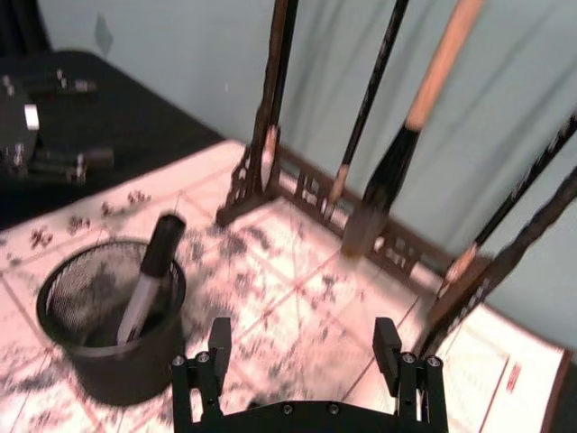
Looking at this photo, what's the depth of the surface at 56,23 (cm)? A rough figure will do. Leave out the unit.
75
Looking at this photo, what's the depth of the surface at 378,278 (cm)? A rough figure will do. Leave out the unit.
42
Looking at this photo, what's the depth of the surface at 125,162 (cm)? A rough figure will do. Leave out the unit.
50
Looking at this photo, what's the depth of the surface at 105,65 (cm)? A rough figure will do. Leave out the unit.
65
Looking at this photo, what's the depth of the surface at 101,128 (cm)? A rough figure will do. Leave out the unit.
55
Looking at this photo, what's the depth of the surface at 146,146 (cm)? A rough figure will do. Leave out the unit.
53
